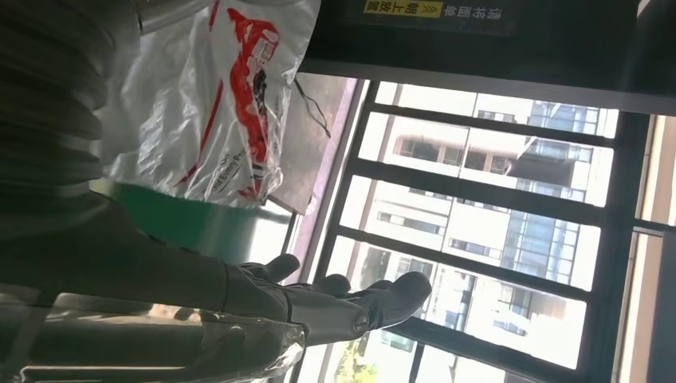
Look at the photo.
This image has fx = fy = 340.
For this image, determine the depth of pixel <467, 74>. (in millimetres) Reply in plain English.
The distance from the camera to pixel <467, 74> is 352 mm.

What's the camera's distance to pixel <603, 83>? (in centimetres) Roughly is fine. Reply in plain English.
Pixel <603, 83> lies at roughly 31 cm from the camera.

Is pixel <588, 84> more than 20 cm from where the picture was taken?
Yes

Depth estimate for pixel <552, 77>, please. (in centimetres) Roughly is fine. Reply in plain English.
Pixel <552, 77> lies at roughly 32 cm from the camera.

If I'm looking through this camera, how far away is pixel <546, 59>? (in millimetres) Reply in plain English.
Pixel <546, 59> is at a depth of 329 mm.

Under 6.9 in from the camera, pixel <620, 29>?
No

